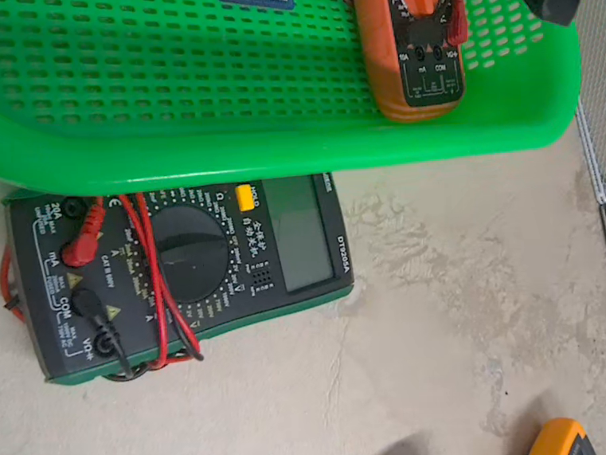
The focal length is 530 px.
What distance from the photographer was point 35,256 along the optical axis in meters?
0.225

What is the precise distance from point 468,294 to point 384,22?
19.2 centimetres

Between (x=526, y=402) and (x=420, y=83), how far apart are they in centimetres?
25.0

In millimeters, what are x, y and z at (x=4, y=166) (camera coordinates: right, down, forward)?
(-88, -17, 167)

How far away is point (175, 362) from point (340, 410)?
11.3 cm

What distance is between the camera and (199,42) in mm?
305

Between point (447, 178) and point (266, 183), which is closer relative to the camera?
point (266, 183)

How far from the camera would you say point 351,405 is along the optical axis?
32.7 cm

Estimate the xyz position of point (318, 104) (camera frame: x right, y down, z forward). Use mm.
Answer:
(11, -72, 340)

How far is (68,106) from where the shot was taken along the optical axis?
263 mm

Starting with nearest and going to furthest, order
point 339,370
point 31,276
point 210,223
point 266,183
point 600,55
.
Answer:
point 31,276 < point 210,223 < point 266,183 < point 339,370 < point 600,55

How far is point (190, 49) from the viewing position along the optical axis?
30.1 cm

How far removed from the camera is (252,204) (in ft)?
0.914

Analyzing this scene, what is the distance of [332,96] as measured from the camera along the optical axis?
0.347m

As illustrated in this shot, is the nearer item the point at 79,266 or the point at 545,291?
the point at 79,266

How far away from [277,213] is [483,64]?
0.628ft

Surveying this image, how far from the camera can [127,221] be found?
0.244 m

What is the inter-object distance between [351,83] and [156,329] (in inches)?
7.84

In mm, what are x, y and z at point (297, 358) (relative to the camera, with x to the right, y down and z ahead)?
(-2, 72, 313)

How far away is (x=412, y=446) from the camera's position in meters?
0.347

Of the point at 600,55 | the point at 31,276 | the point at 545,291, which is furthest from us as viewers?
the point at 600,55

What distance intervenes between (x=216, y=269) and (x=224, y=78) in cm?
10.8

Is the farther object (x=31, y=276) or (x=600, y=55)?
(x=600, y=55)
